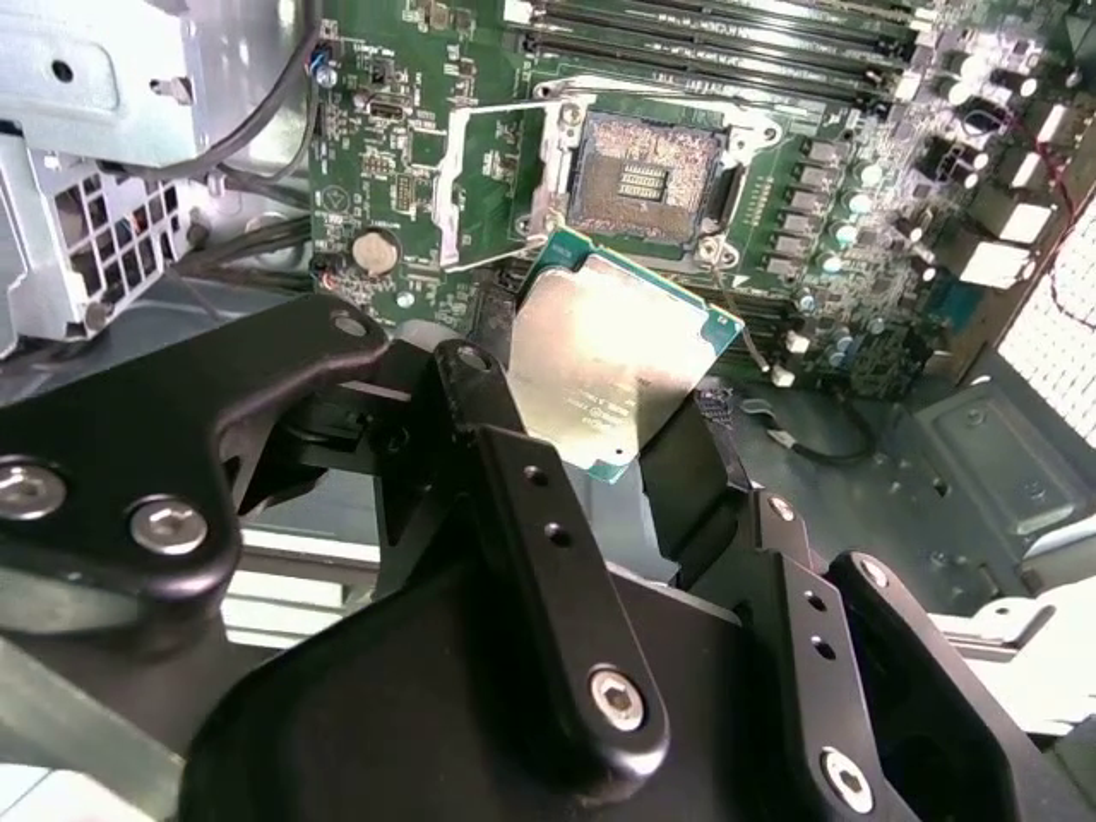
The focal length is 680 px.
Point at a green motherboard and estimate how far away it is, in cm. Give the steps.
Position in the image: (819, 163)
Edges: (314, 198), (1052, 198)
Span in pixels = 1052 - 314 = 738 px
Real span ~ 30.8 cm
Distance from the camera = focal length * real span / span in pixels = 680 * 30.8 / 738 = 28.4 cm
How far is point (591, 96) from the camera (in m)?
0.270
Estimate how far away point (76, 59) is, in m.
0.194
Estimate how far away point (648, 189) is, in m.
0.291
